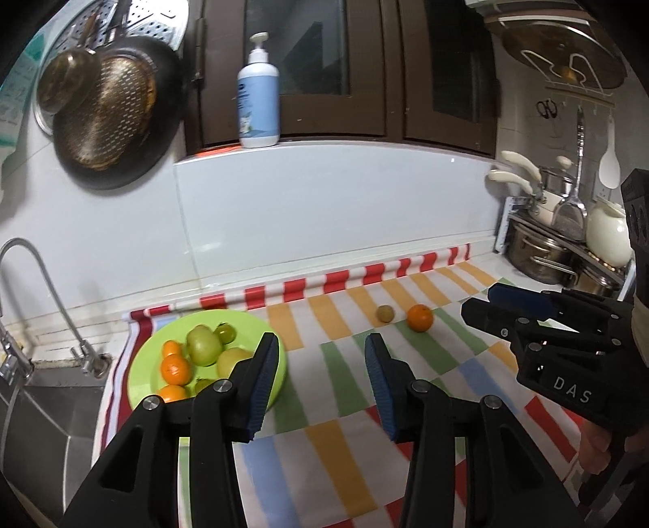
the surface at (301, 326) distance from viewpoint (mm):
368
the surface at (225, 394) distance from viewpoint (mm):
72
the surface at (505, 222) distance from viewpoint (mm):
517
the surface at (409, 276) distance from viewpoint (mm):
480
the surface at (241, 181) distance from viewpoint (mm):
324
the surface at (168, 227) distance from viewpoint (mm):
315
